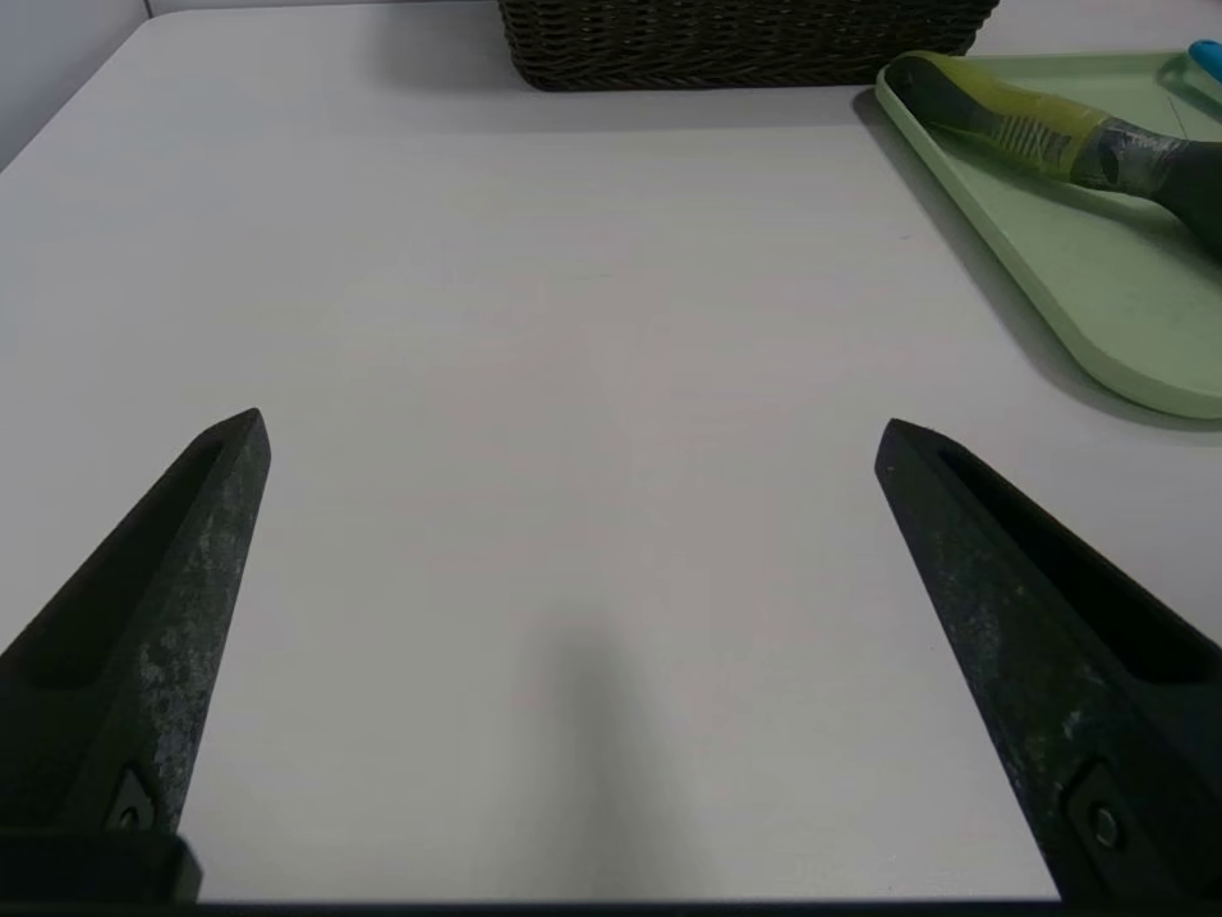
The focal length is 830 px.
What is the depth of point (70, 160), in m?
0.40
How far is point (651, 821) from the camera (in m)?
0.17
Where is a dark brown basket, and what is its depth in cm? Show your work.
Pixel: (595, 42)
Edge pixels: (510, 43), (970, 43)
Span in pixels = 970 - 510 = 460 px
Real span ≈ 23.4 cm
Distance = focal length * real span / span in pixels = 830 * 23.4 / 460 = 42.2 cm
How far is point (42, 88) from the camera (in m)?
0.46
